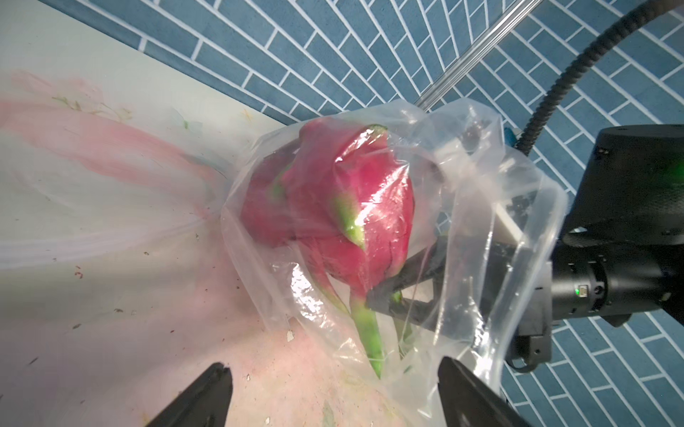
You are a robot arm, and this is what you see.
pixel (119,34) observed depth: 32.8 centimetres
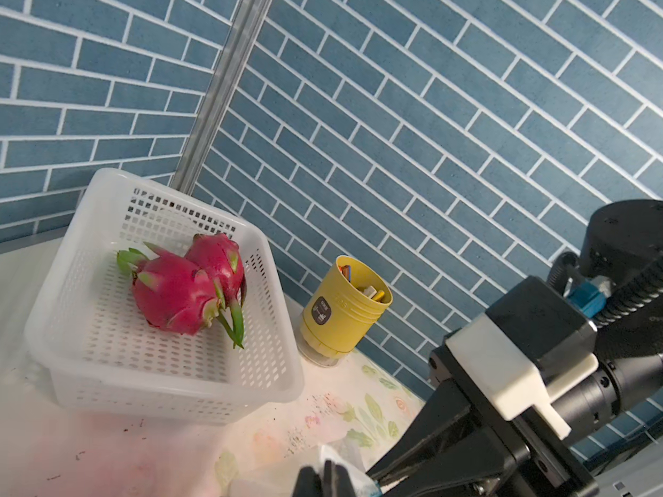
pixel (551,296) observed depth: 14.7 centimetres
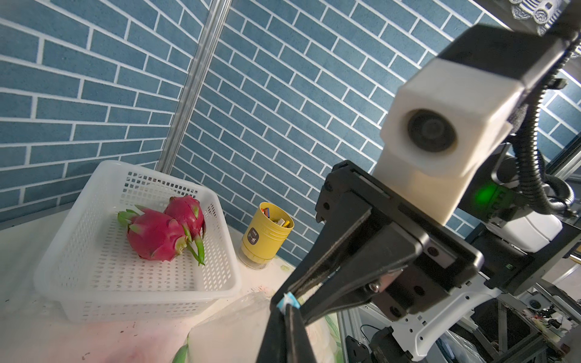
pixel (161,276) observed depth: 41.4 centimetres
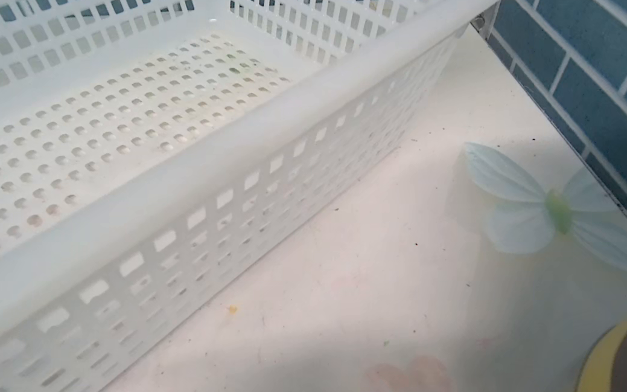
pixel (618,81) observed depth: 29.8 centimetres
